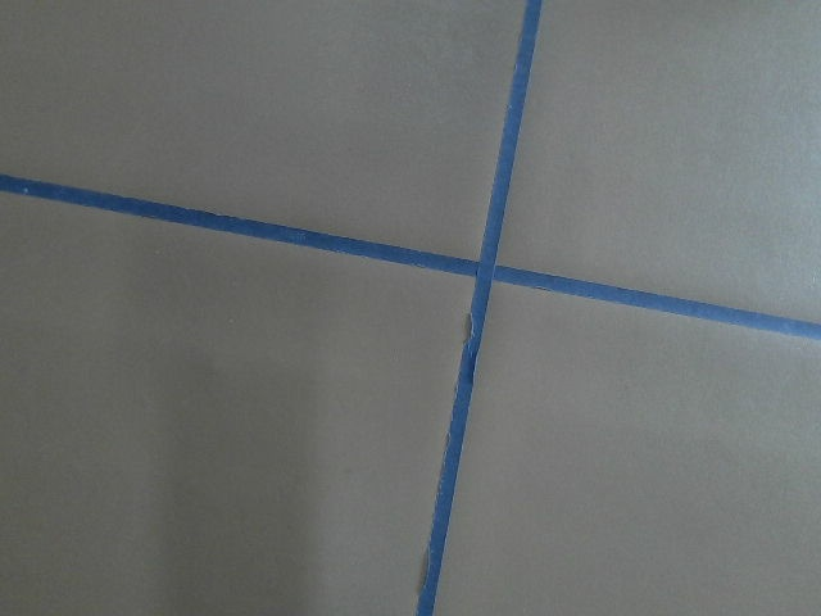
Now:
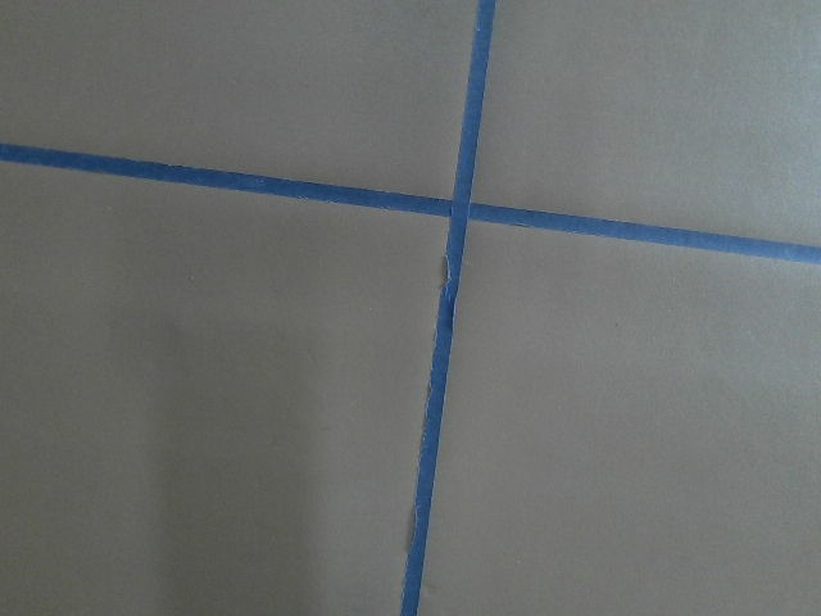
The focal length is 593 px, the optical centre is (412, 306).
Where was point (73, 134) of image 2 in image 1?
[128, 180]
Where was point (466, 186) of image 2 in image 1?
[492, 249]
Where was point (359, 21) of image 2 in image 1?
[402, 93]
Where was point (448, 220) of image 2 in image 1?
[474, 279]
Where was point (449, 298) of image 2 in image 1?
[471, 353]
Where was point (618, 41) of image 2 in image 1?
[638, 125]
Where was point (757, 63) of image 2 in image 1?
[764, 152]
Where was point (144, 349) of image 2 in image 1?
[179, 386]
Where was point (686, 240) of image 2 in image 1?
[694, 311]
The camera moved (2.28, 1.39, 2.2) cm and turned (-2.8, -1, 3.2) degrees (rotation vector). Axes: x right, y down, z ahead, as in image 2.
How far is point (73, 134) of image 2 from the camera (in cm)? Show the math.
In image 1: (128, 180)
Lens distortion: small
Without the rotation = (128, 180) rotated by (2.8, 1, -3.2) degrees = (130, 166)
Shift in x = 130 - 73 = 57 px
Pixels from centre = 130 - 412 = -282 px
Depth = (focal length * move right - pixels from centre * move ahead) / shift = (593 * 2.28 - (-282) * 2.2) / 57 = (1352.04 - (-620.4)) / 57 = 1972.44 / 57 = 34.6 cm
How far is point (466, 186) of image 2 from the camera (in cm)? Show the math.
In image 1: (492, 249)
Lens distortion: small
Without the rotation = (492, 249) rotated by (2.8, 1, -3.2) degrees = (499, 215)
Shift in x = 499 - 466 = 33 px
Pixels from centre = 499 - 412 = 87 px
Depth = (focal length * move right - pixels from centre * move ahead) / shift = (593 * 2.28 - 87 * 2.2) / 33 = (1352.04 - 191.4) / 33 = 1160.64 / 33 = 35.2 cm
